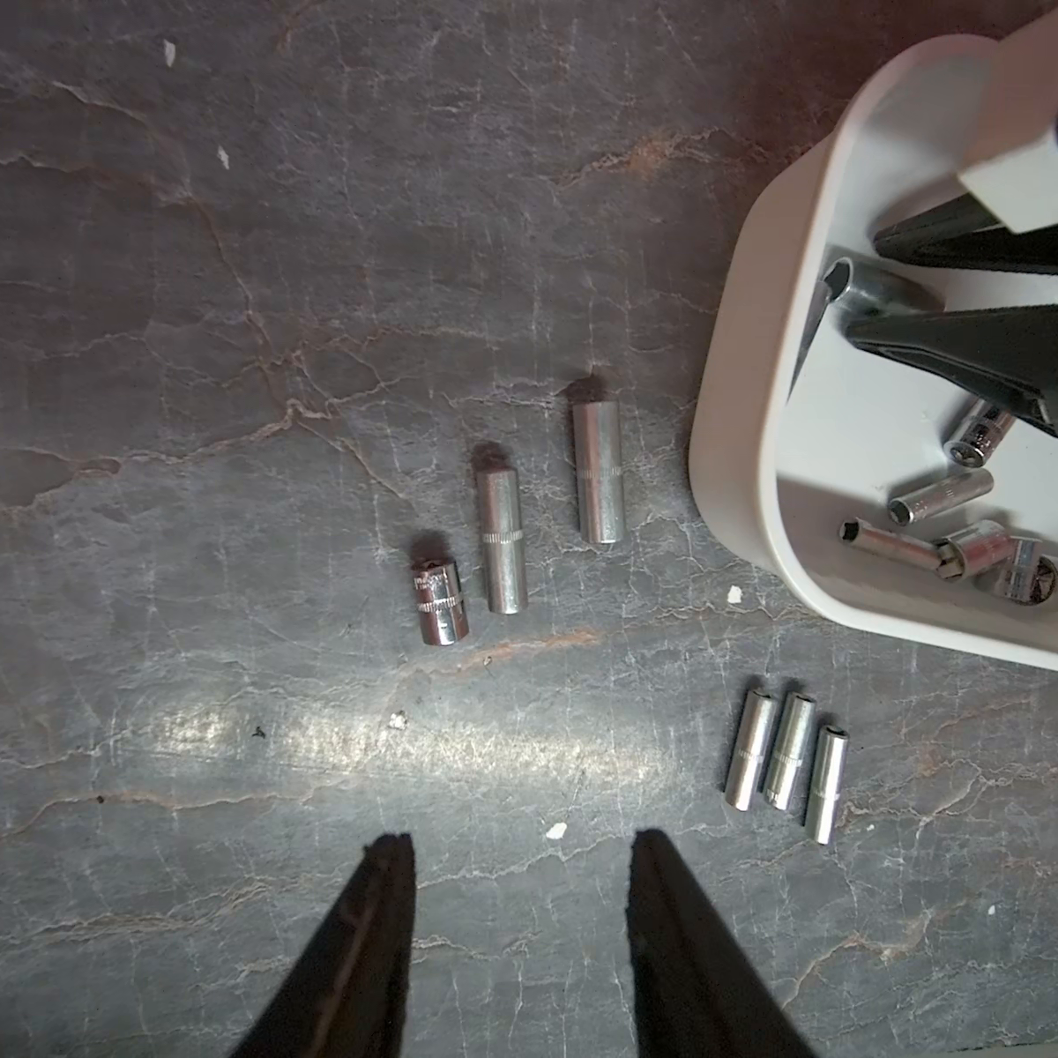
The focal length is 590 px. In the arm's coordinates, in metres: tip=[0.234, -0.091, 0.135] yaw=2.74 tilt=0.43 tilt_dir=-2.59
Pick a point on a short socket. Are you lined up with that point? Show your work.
Short socket: at (440, 604)
Where the gripper would land: (433, 639)
Gap right in the image ≈ 0.003 m
Gap up in the image ≈ 0.012 m
Image right, in the arm's axes = (cos(yaw), sin(yaw)) = (cos(2.74), sin(2.74)) = (-0.920, 0.391)
Image up, in the arm's axes = (-sin(yaw), cos(yaw)) = (-0.391, -0.920)
Move = gap right * image right + gap up * image up = 0.003 * (-0.920, 0.391) + 0.012 * (-0.391, -0.920) = (-0.007, -0.010) m
Goal = tip + move = (0.234, -0.091) + (-0.007, -0.010) = (0.227, -0.101) m
Length of the move = sqrt((-0.007)^2 + (-0.010)^2) = 0.012 m
Lined up (within 0.02 m)? 0.012 < 0.02, so yes
